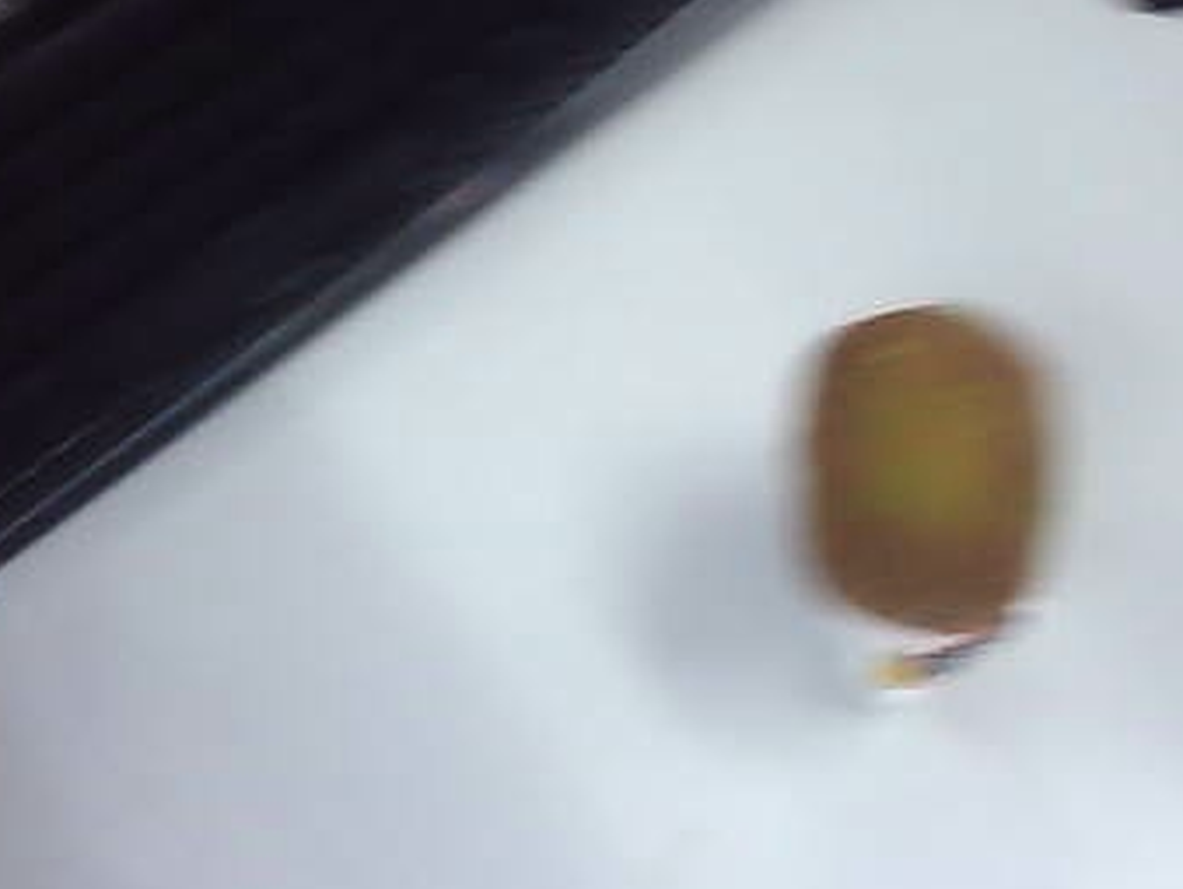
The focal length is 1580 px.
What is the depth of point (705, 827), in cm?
37.9
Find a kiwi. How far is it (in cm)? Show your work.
Pixel: (925, 407)
Edge pixels: (927, 309), (927, 628)
Span in the image = 628 − 309 = 319 px
Actual span ≈ 6.6 cm
Distance from the camera = focal length × actual span ÷ span in the image = 1580 × 6.6 ÷ 319 = 32.7 cm
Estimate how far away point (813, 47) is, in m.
0.509
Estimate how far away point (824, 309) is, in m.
0.456
